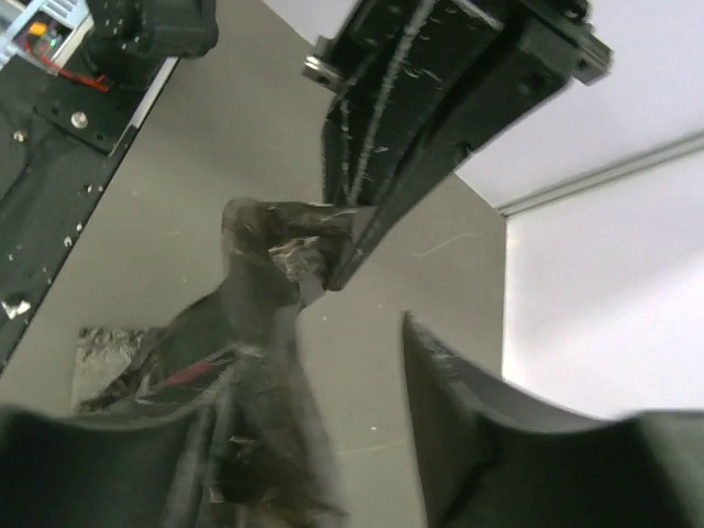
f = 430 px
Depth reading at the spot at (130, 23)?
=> 347mm
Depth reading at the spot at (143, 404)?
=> 77mm
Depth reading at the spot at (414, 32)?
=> 125mm
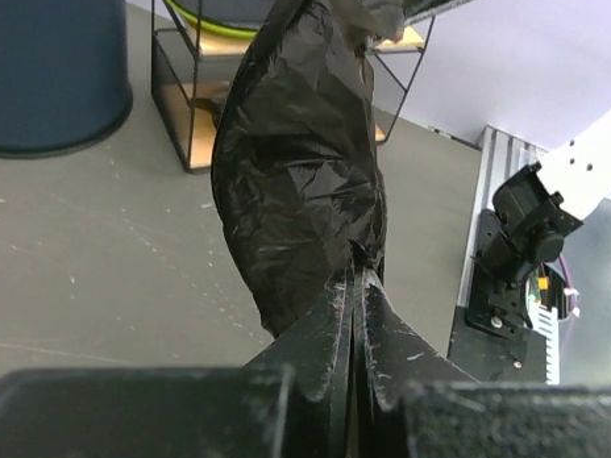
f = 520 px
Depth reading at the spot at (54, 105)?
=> 561mm
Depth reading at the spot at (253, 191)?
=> 177mm
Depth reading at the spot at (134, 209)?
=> 578mm
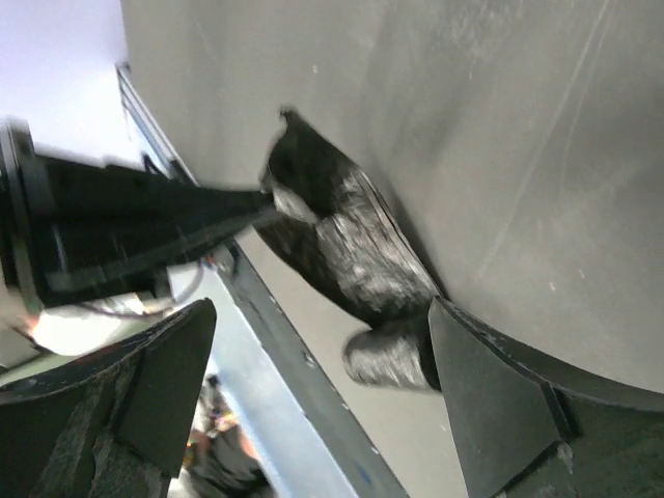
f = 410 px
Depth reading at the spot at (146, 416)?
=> 94mm
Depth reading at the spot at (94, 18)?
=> 581mm
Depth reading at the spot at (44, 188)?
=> 154mm
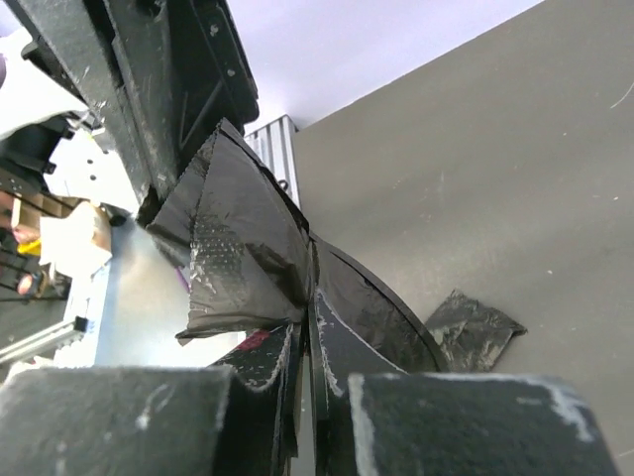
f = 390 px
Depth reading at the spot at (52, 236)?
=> 807mm
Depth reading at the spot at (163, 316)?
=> 679mm
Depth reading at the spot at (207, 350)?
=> 599mm
